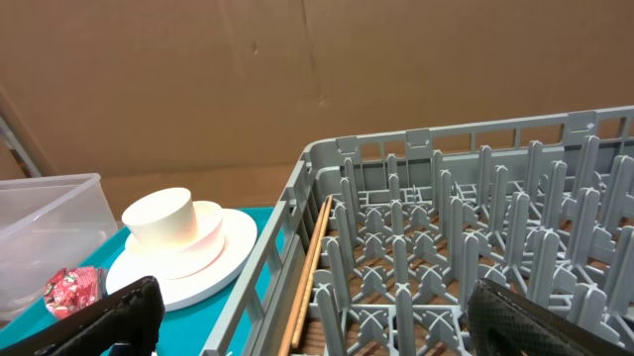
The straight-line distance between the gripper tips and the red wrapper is 41 centimetres.
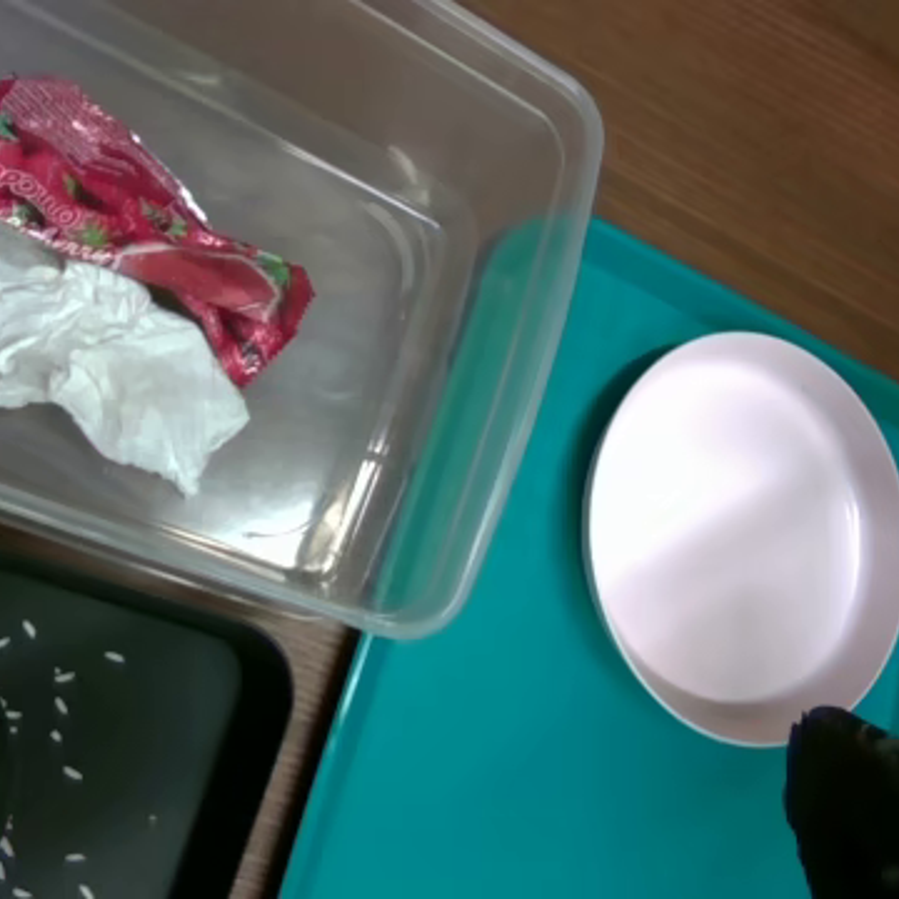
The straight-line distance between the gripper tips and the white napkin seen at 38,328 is 21 centimetres.
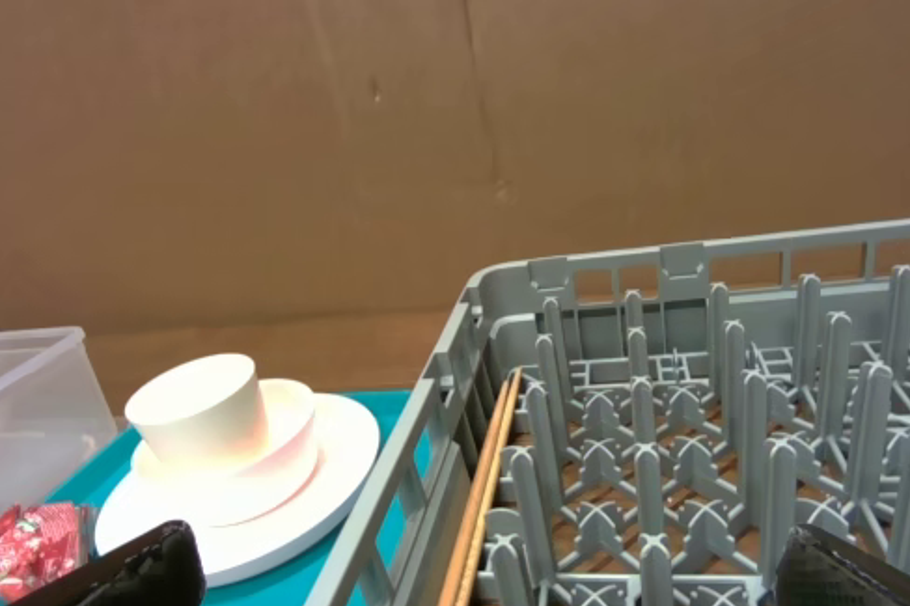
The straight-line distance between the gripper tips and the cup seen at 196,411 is 31 centimetres.
